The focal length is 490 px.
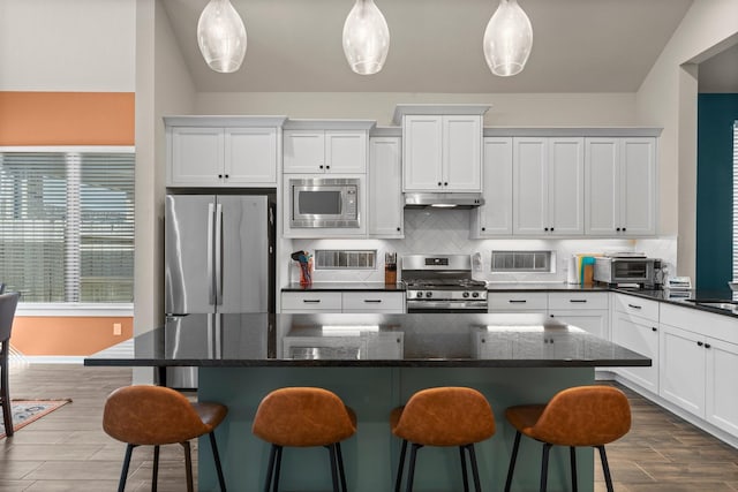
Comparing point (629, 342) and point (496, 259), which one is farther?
point (496, 259)

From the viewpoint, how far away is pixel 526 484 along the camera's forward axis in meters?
2.29

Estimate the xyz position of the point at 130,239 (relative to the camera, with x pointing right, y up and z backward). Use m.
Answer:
(-2.67, 0.08, -5.48)

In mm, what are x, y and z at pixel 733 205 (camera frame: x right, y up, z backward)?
(3529, 390, -4727)

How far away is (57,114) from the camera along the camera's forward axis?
5348 mm

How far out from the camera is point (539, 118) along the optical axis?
514 cm

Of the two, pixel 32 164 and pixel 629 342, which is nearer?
pixel 629 342

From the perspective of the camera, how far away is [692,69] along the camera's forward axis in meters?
4.41

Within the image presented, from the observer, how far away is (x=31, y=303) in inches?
212

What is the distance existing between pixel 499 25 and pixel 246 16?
10.5ft

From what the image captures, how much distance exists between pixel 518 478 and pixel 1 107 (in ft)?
20.2

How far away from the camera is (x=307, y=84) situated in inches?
198

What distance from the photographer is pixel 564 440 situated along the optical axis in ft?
6.05

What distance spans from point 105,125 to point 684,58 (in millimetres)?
5798

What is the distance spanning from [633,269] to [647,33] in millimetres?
2189

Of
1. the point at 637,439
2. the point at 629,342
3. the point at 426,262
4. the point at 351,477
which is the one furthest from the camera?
the point at 426,262

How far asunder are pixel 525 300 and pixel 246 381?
9.80ft

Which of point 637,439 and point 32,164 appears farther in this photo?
point 32,164

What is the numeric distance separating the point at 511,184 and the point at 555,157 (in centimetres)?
51

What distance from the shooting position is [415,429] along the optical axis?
1.83 m

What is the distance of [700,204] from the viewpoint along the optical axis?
4719 millimetres

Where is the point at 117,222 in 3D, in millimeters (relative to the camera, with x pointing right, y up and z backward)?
(-2813, 257, -5457)

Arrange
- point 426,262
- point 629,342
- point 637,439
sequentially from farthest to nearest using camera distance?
point 426,262, point 629,342, point 637,439
